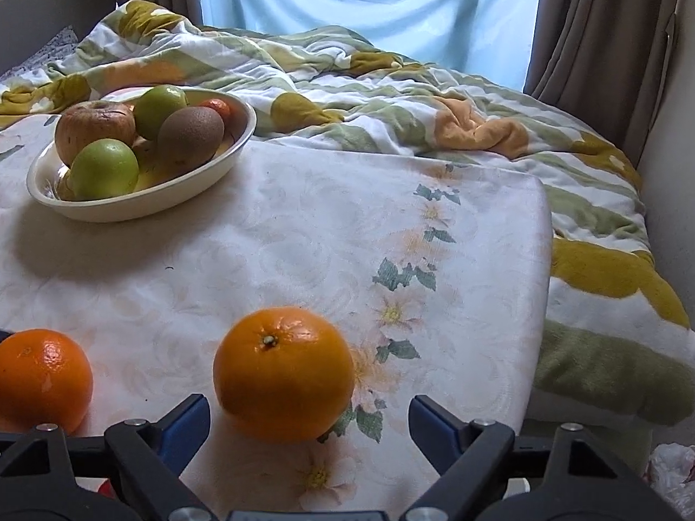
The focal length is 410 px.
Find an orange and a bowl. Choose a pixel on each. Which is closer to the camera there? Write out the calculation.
Orange: pixel (284, 372), depth ~ 14.0 cm
Bowl: pixel (46, 171), depth ~ 27.4 cm
Compare the depths: 14.0 < 27.4
Closer to the camera: orange
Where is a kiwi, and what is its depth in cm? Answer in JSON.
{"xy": [191, 132], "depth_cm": 26.6}
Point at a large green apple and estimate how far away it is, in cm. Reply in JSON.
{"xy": [104, 169], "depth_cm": 23.1}
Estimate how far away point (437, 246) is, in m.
0.243
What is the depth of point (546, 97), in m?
0.961
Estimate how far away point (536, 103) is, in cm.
88.4
